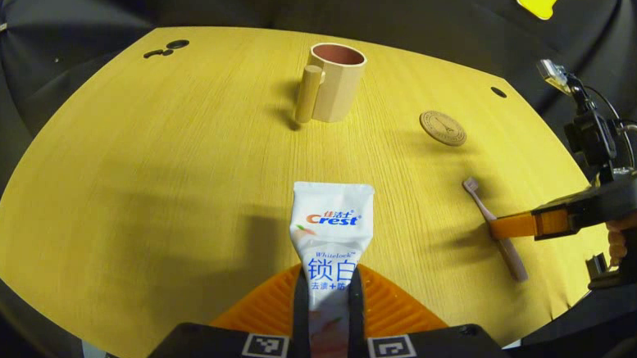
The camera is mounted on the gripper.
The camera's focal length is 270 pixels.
When the beige cup at (x=335, y=80) and the round cork coaster at (x=443, y=128) are compared by distance to the camera, the closer is the beige cup.
The range from the camera to pixel (x=147, y=41) is 43.3 centimetres.
The estimated depth of the toothbrush at (x=512, y=260) from the camera is 25.2 centimetres.
